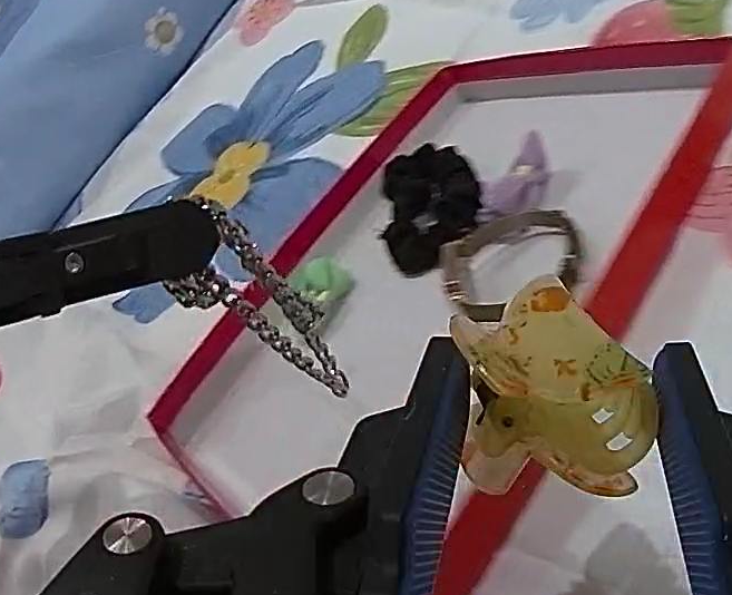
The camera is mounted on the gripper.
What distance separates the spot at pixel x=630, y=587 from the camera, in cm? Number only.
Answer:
18
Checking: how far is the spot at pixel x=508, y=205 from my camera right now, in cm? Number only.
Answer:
30
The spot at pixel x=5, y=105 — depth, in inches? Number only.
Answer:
26
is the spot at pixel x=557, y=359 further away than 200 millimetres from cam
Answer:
No
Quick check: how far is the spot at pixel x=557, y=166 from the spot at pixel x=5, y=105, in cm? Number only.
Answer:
63
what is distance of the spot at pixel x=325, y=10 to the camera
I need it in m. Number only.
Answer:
0.60
